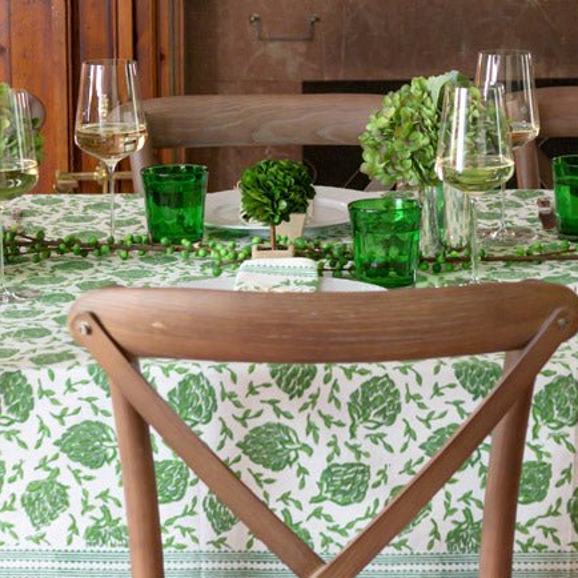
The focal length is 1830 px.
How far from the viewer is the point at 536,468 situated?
1.79 meters

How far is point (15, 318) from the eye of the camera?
200cm

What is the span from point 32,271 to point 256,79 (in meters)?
1.92

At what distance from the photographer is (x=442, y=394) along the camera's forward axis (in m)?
1.77

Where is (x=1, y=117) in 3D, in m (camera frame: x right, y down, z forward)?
(-0.33, -0.19, 2.11)

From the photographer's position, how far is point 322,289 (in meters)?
2.09

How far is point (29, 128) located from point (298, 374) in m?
0.61

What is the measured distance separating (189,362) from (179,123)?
1274mm

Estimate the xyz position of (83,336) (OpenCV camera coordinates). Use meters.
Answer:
(-0.17, 0.04, 1.53)

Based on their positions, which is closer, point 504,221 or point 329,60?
point 504,221

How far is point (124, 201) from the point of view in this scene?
269cm

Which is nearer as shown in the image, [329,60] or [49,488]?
[49,488]

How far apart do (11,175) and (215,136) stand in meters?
0.88

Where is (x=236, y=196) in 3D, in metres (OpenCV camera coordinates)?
(-0.08, -0.13, 2.65)

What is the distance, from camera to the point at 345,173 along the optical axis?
4.19 m

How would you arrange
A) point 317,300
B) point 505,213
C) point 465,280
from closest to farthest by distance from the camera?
point 317,300, point 465,280, point 505,213

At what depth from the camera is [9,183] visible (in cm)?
212

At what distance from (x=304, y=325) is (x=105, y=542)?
45 centimetres

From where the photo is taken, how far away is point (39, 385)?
5.88 ft

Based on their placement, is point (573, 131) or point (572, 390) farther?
point (573, 131)

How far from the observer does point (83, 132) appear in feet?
7.72

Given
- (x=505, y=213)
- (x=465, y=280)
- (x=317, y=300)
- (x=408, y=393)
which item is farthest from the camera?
(x=505, y=213)

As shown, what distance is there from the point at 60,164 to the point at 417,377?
251cm
